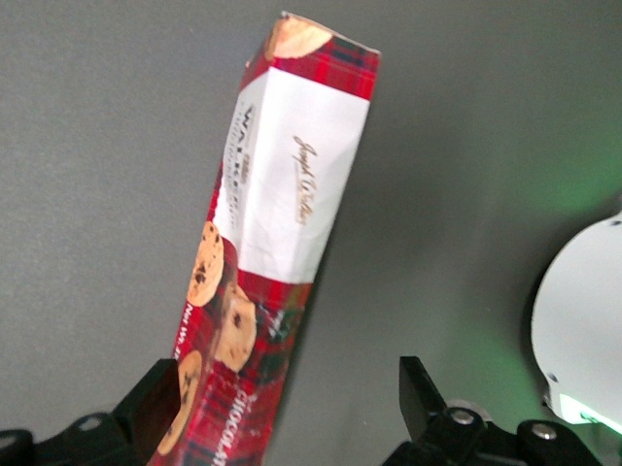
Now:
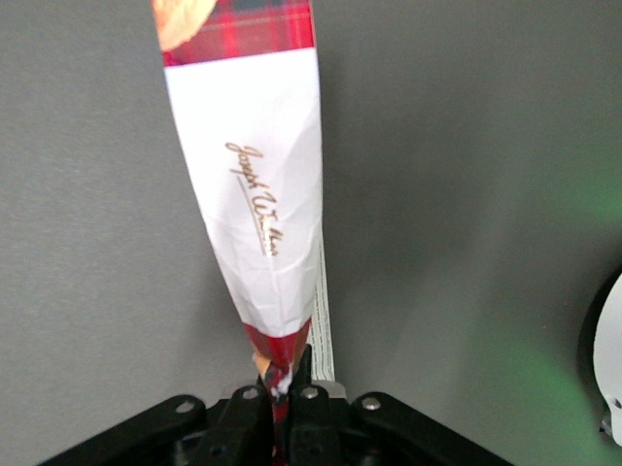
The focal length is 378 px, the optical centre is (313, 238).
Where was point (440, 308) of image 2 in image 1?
[390, 292]
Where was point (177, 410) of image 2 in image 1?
on the gripper
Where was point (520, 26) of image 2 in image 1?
[455, 38]
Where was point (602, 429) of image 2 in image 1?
[544, 403]
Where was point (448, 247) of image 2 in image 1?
[396, 236]
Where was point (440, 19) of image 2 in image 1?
[382, 32]
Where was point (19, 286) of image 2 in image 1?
out of view
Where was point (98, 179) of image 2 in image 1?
[71, 175]
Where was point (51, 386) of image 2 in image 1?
[29, 365]
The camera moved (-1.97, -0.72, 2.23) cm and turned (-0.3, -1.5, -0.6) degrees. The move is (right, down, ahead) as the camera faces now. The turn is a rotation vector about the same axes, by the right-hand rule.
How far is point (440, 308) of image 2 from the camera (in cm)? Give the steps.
Match in image 1: (390, 292)
Lens distortion: small
With the camera's turn undone = (390, 292) rotated by (0.3, 1.5, 0.6) degrees = (400, 291)
Shift in x = 400 - 440 = -40 px
Pixels from centre = 400 - 313 = 87 px
Depth = (focal length · move right - pixels from centre · move ahead) / shift = (378 · (-1.97) - 87 · 2.23) / (-40) = (-744.66 - 194.01) / (-40) = -938.67 / (-40) = 23.5 cm
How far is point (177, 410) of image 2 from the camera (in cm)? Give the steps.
Match in image 1: it moves with the camera, so can't triangulate
Depth by eye ≈ 10.6 cm
